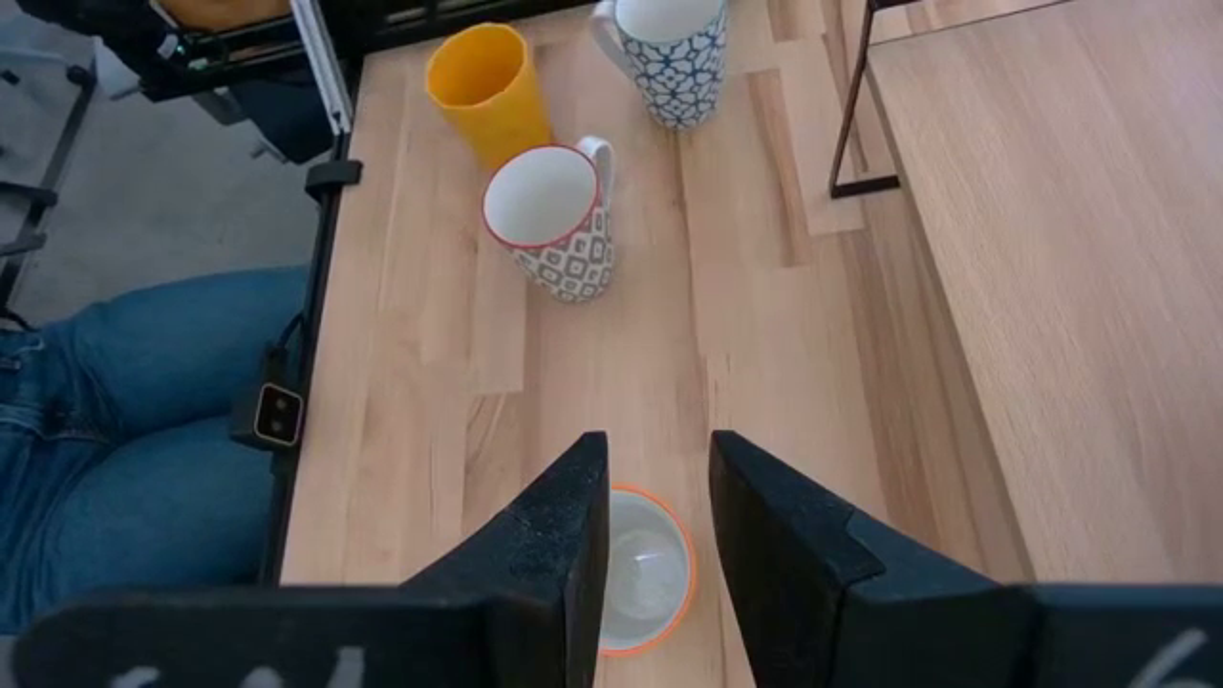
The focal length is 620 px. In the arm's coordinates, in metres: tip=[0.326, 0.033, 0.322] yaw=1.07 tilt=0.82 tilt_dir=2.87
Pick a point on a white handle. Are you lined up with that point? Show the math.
White handle: at (597, 150)
Going straight down, the gripper lands at: (738, 584)
Error right in the picture ≈ -0.072 m
Error up in the picture ≈ 0.288 m
Picture right, in the arm's axes = (cos(yaw), sin(yaw)) = (cos(1.07), sin(1.07)) = (0.480, 0.877)
Picture up, in the arm's axes = (-sin(yaw), cos(yaw)) = (-0.877, 0.480)
Move = error right * picture right + error up * picture up = -0.072 * (0.480, 0.877) + 0.288 * (-0.877, 0.480) = (-0.287, 0.075) m
Target = tip + move = (0.326, 0.033) + (-0.287, 0.075) = (0.039, 0.108) m
Length of the move = sqrt((-0.287)^2 + 0.075^2) = 0.297 m
Lined up (within 0.02 m)? 0.297 >= 0.02, so no
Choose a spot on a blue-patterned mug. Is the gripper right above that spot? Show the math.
Blue-patterned mug: at (669, 54)
Going straight down, the gripper lands at: (738, 584)
Error right in the picture ≈ -0.015 m
Error up in the picture ≈ 0.363 m
Picture right, in the arm's axes = (cos(yaw), sin(yaw)) = (cos(1.07), sin(1.07)) = (0.480, 0.877)
Picture up, in the arm's axes = (-sin(yaw), cos(yaw)) = (-0.877, 0.480)
Move = error right * picture right + error up * picture up = -0.015 * (0.480, 0.877) + 0.363 * (-0.877, 0.480) = (-0.326, 0.161) m
Target = tip + move = (0.326, 0.033) + (-0.326, 0.161) = (0.000, 0.194) m
Length of the move = sqrt((-0.326)^2 + 0.161^2) = 0.364 m
Lined up (within 0.02 m)? 0.364 >= 0.02, so no
